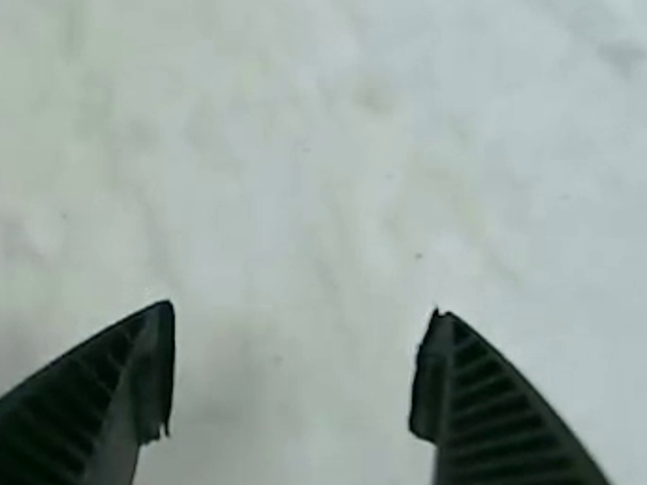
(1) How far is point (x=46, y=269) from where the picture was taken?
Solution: Around 17.7 centimeters.
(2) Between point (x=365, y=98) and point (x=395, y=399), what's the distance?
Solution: Roughly 6.9 centimeters in a straight line.
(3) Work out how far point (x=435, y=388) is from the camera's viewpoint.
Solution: Close to 12.4 centimeters.
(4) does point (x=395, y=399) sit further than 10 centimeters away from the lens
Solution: yes
